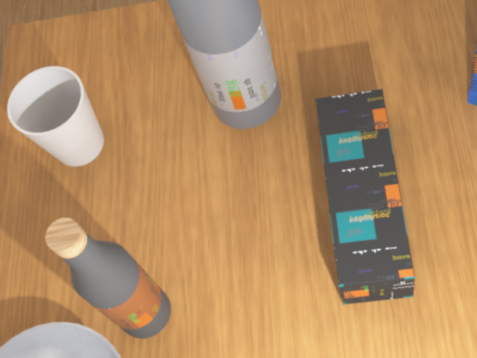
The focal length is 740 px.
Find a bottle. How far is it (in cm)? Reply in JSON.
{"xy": [110, 280], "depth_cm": 67.3}
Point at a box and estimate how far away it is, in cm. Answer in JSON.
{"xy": [364, 199], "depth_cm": 75.9}
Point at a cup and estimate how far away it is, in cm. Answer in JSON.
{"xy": [51, 110], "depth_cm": 91.2}
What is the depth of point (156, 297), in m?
0.764
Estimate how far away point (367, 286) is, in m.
0.731
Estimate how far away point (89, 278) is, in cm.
66.2
